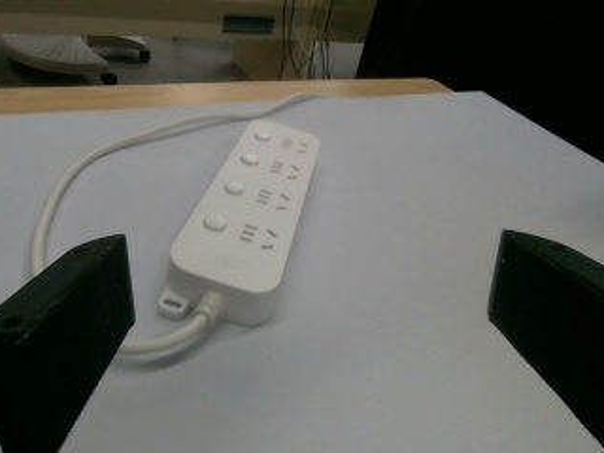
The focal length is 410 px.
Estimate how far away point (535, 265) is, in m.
0.082
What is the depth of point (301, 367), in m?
0.232
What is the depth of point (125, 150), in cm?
35.6
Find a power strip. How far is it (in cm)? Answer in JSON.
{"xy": [231, 250], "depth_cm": 24.5}
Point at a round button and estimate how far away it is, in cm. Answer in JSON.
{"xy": [214, 221], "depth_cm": 25.8}
